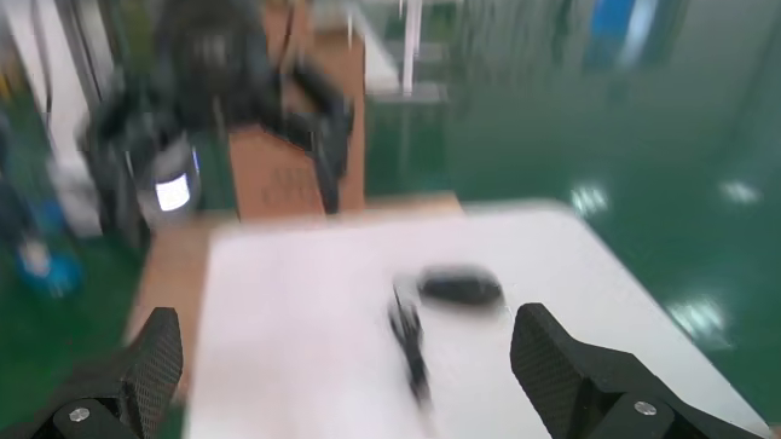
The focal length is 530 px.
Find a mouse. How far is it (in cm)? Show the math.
Pixel: (462, 286)
Edges: (418, 286), (501, 286)
Size in pixels = 501 - 418 = 83 px
Real size ≈ 9.9 cm
Depth = focal length · real size / size in pixels = 530 · 9.9 / 83 = 63.2 cm
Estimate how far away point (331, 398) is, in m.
0.532
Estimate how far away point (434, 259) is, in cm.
71.1
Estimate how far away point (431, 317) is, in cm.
62.3
